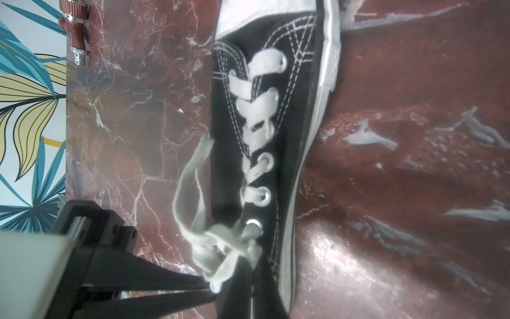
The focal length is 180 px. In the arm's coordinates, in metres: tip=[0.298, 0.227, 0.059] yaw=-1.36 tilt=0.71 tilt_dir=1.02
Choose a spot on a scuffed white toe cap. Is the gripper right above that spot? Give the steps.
Scuffed white toe cap: pixel (239, 12)
Where the gripper would land: (286, 228)
Error right in the picture ≈ -0.010 m
Error up in the picture ≈ 0.127 m
Picture right, in the arm's axes = (cos(yaw), sin(yaw)) = (cos(-1.36), sin(-1.36)) = (0.209, -0.978)
Picture up, in the arm's axes = (-sin(yaw), cos(yaw)) = (0.978, 0.209)
Move = error right * picture right + error up * picture up = -0.010 * (0.209, -0.978) + 0.127 * (0.978, 0.209) = (0.122, 0.036) m
Goal = tip + move = (0.298, 0.227) + (0.122, 0.036) = (0.420, 0.263) m
Length of the move = sqrt(0.122^2 + 0.036^2) = 0.127 m
Lined up (within 0.02 m)? 0.127 >= 0.02, so no
